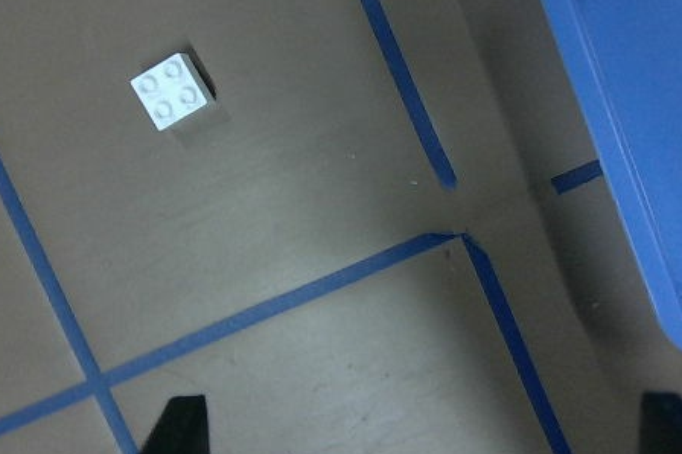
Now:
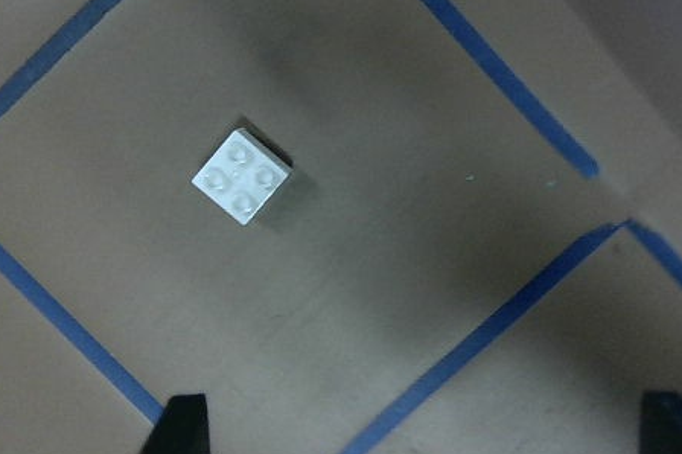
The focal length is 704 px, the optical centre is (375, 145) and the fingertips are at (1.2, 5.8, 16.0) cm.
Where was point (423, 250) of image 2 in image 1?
[296, 201]
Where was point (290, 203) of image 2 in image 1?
[202, 126]
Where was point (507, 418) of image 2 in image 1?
[315, 361]
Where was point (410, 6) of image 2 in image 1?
[351, 4]
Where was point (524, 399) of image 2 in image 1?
[334, 350]
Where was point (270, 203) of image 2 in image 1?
[186, 120]
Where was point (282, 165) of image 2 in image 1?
[206, 93]
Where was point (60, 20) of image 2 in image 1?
out of view
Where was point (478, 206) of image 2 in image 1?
[351, 181]
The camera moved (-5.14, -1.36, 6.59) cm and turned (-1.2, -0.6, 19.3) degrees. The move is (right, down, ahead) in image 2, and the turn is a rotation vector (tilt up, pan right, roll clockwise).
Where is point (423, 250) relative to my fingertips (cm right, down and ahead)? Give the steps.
Match in image 1: (296, 201)
Lens distortion: small
Corrected for the turn = (296, 201) rotated by (1.2, 0.6, -19.3) degrees = (324, 208)
Shift in x = 324 - 423 = -99 px
Pixels from centre = 324 - 375 = -51 px
Depth = (focal length * move right - pixels from centre * move ahead) / shift = (704 * (-5.14) - (-51) * 6.59) / (-99) = (-3618.56 - (-336.09)) / (-99) = -3282.47 / (-99) = 33.2 cm
Right of the camera = (x - centre x) * depth / focal length = (423 - 375) * 33.2 / 704 = 2.3 cm
Down from the camera = (y - centre y) * depth / focal length = (250 - 145) * 33.2 / 704 = 5.0 cm
From the fingertips = (right, down, depth) - fingertips = (2.3, 5.0, 33.2) - (1.2, 5.8, 16.0) = (1.1, -0.8, 17.2) cm
Would the fingertips close on that exact spot? no
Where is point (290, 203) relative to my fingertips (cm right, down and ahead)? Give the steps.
Match in image 1: (202, 126)
Lens distortion: small
Corrected for the turn = (202, 126) rotated by (1.2, 0.6, -19.3) degrees = (211, 168)
Shift in x = 211 - 290 = -79 px
Pixels from centre = 211 - 375 = -164 px
Depth = (focal length * move right - pixels from centre * move ahead) / shift = (704 * (-5.14) - (-164) * 6.59) / (-79) = (-3618.56 - (-1080.76)) / (-79) = -2537.8 / (-79) = 32.1 cm
Right of the camera = (x - centre x) * depth / focal length = (290 - 375) * 32.1 / 704 = -3.9 cm
Down from the camera = (y - centre y) * depth / focal length = (203 - 145) * 32.1 / 704 = 2.6 cm
From the fingertips = (right, down, depth) - fingertips = (-3.9, 2.6, 32.1) - (1.2, 5.8, 16.0) = (-5.1, -3.2, 16.1) cm
Would the fingertips close on that exact spot? no
